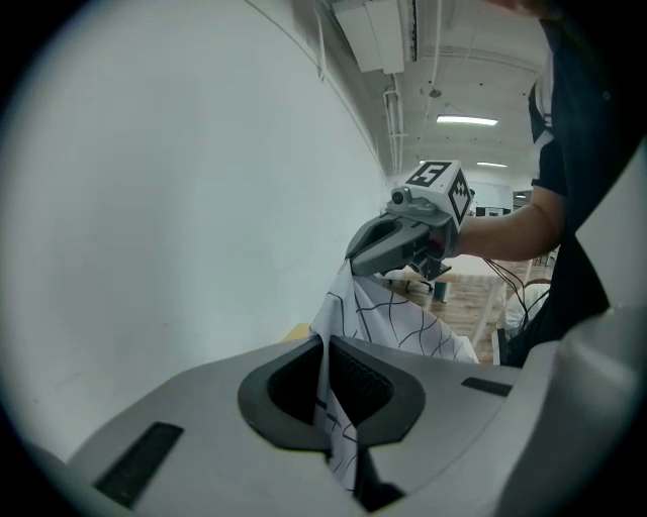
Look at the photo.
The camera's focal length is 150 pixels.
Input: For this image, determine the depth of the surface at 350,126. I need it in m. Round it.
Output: 1.2 meters
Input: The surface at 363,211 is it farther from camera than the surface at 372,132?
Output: no
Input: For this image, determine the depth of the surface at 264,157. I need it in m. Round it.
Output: 0.4 meters
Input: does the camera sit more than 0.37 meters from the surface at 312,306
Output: yes
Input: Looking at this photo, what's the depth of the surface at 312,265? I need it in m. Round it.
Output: 0.7 meters
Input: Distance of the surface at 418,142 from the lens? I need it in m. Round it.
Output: 4.0 meters
